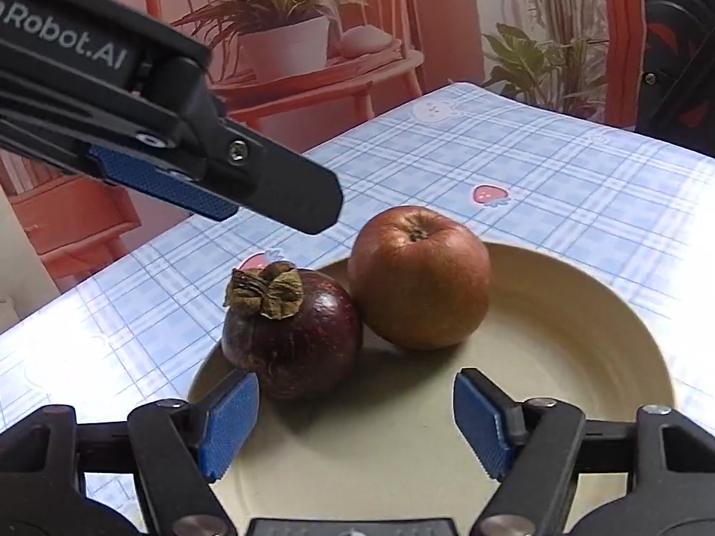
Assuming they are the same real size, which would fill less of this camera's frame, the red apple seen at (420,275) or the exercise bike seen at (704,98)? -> the exercise bike
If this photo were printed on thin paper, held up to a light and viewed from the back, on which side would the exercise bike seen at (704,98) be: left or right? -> left
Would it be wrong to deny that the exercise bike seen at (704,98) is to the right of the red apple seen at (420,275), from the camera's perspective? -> yes
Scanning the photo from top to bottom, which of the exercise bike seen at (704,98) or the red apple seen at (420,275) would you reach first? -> the exercise bike
